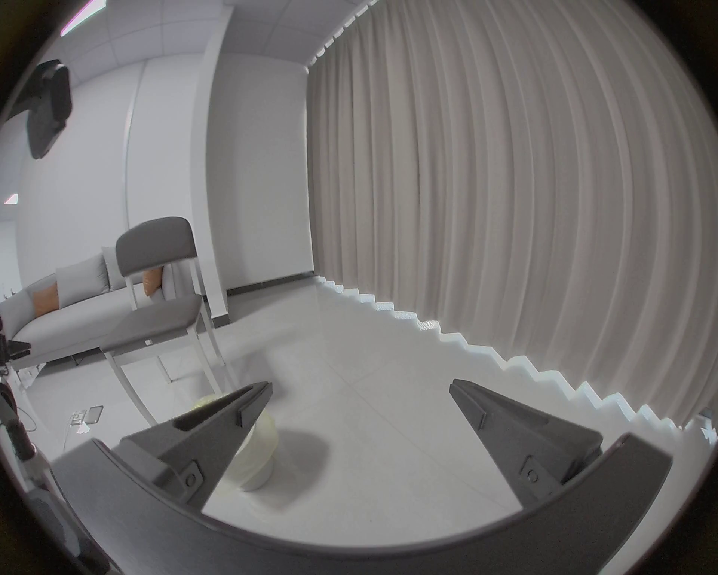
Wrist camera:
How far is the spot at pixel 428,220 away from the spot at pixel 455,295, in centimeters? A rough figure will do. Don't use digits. Forty-six centimetres
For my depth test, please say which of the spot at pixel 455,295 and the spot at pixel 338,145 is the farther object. The spot at pixel 338,145
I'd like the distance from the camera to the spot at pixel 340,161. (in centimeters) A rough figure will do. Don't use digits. One hundred fifty-six centimetres
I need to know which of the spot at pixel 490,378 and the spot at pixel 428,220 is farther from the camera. The spot at pixel 428,220
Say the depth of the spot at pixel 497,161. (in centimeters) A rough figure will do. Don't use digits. Sixty-seven centimetres
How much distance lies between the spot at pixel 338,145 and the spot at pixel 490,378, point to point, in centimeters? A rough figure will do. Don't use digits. Two hundred five centimetres
